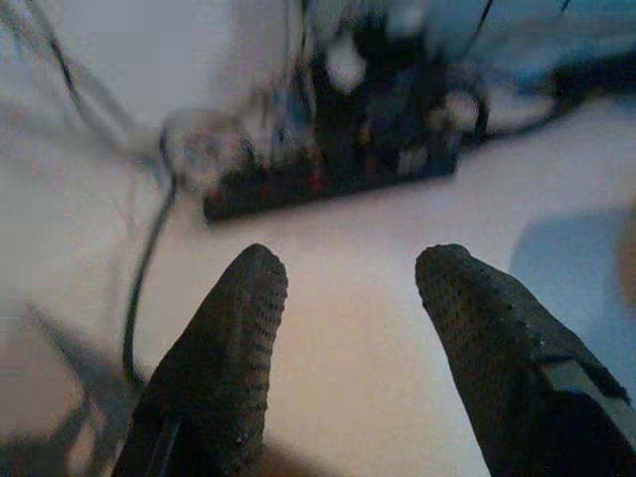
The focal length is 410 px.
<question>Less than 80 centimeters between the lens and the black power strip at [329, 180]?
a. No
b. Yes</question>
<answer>b.</answer>
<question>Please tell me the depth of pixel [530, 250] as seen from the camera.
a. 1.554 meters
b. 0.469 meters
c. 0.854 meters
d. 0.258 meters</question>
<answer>d.</answer>
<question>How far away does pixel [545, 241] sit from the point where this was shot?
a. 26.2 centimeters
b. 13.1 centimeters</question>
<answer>a.</answer>
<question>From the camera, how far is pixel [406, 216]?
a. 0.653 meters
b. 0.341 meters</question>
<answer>b.</answer>
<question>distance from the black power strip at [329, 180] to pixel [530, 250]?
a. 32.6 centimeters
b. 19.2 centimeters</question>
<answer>b.</answer>
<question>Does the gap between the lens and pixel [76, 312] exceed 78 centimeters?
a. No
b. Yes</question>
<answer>a.</answer>
